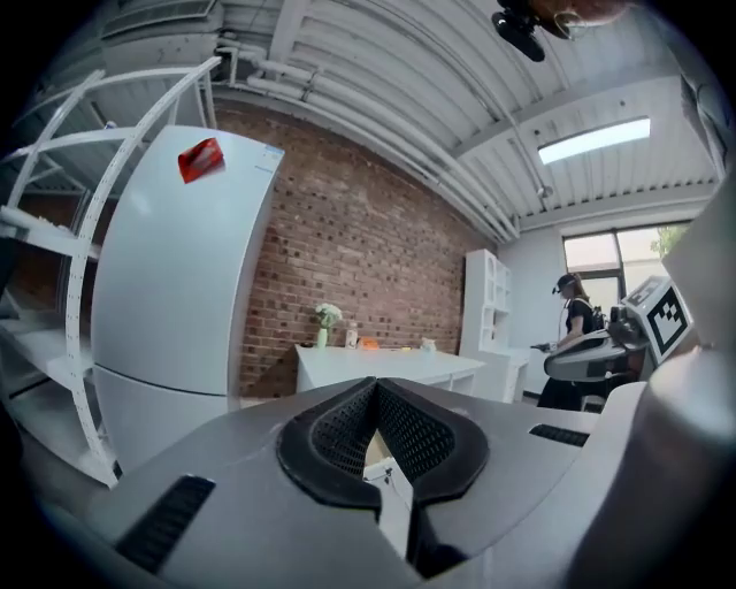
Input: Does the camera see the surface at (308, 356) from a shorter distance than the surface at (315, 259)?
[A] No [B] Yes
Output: [B]
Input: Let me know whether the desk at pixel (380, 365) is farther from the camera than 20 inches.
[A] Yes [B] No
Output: [A]
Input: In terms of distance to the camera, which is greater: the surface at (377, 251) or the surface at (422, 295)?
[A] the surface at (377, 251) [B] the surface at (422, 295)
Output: [B]
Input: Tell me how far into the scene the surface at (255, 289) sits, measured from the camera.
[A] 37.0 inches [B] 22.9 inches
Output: [A]
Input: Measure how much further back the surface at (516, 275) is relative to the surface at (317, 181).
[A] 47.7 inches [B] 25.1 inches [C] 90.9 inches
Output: [A]
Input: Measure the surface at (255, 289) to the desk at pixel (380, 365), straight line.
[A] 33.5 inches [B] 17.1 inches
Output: [A]
